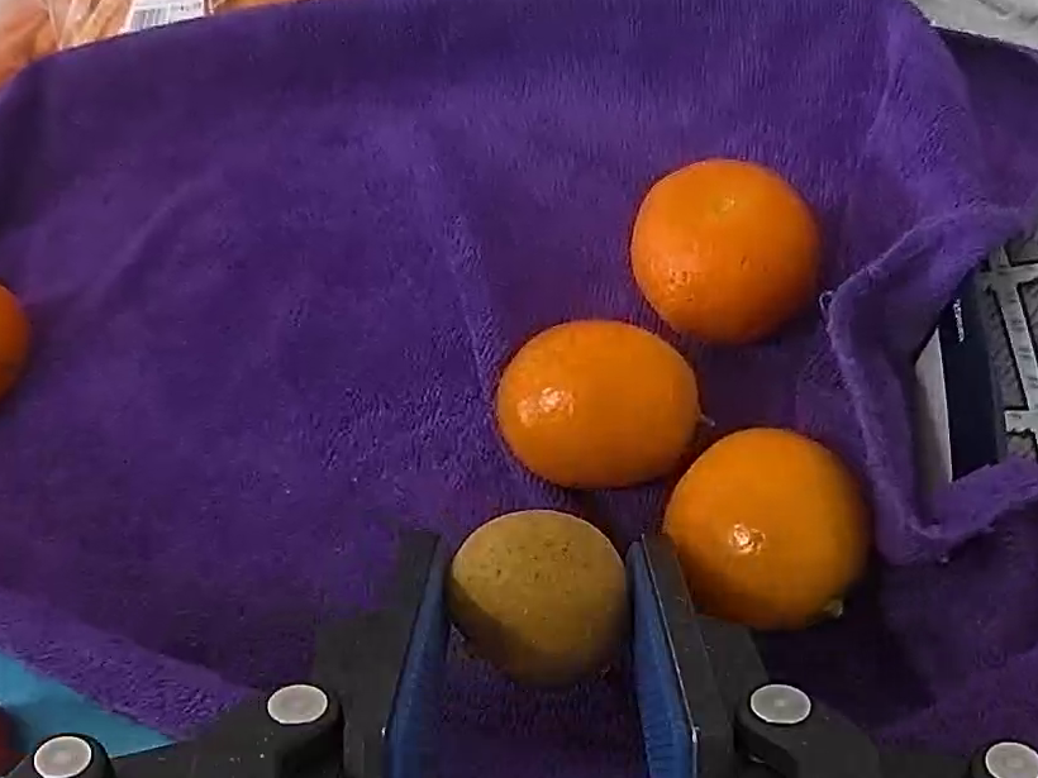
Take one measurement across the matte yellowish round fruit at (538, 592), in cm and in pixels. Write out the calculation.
Actual size ~ 2.6 cm
Edges: (532, 509), (545, 685)
Apparent size = sqrt((545 - 532)**2 + (685 - 509)**2) = 176 px
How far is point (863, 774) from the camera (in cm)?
6.3
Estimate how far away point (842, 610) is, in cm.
11.1
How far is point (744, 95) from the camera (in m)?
0.201
